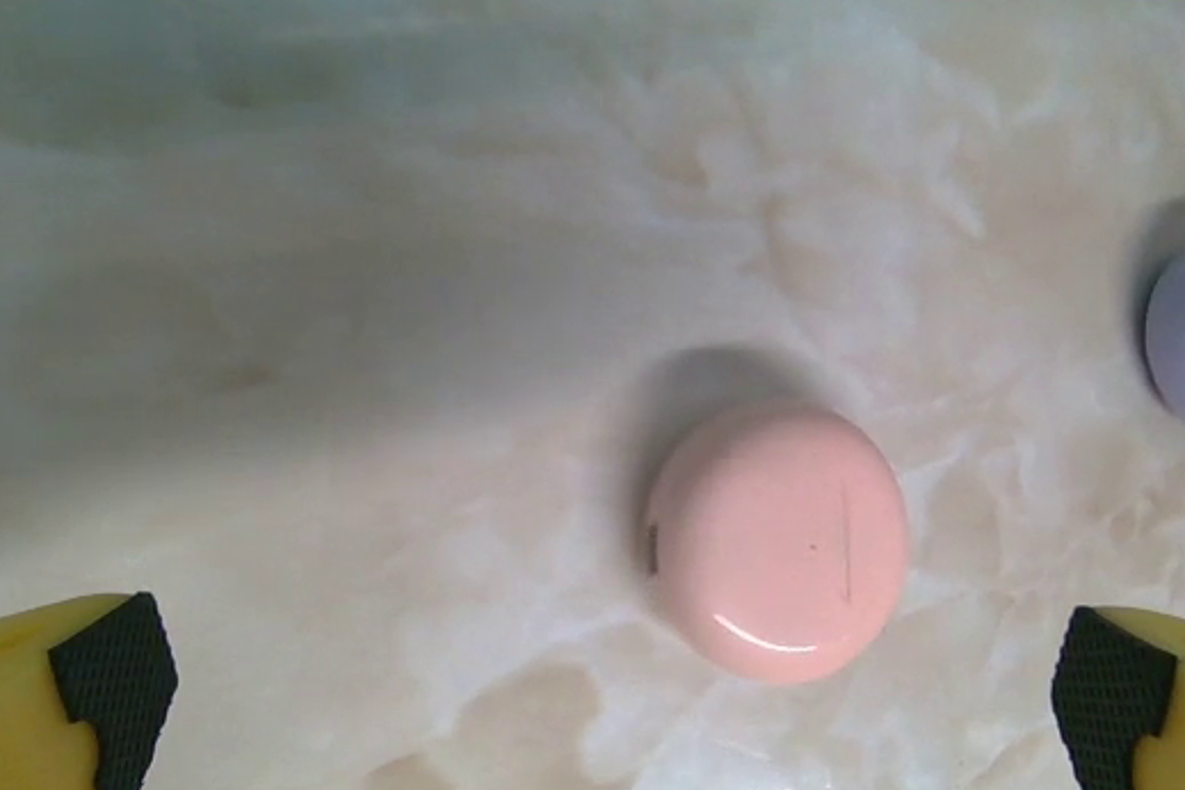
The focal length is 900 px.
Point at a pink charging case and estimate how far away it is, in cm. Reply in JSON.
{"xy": [775, 512], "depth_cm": 15.2}
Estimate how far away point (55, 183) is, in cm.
13.2
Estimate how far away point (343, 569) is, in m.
0.14
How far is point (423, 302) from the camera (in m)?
0.15
